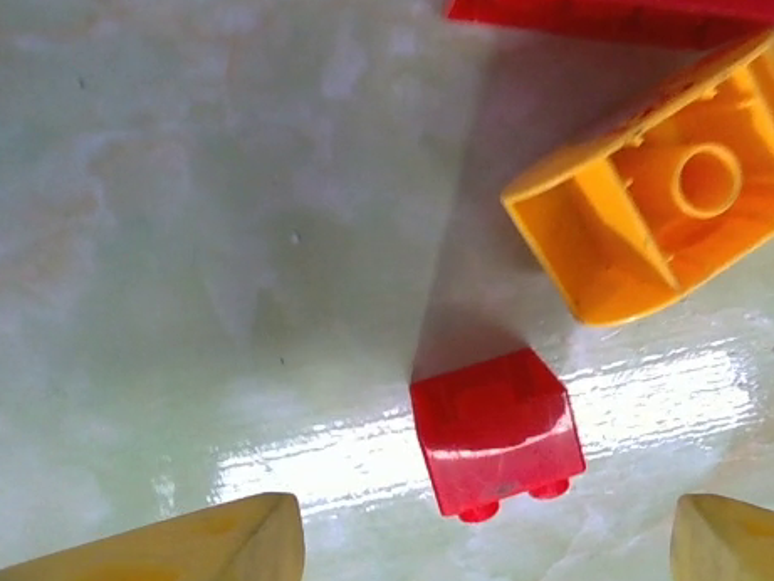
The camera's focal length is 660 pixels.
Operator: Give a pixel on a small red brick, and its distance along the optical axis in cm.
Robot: (x=496, y=432), 13.9 cm
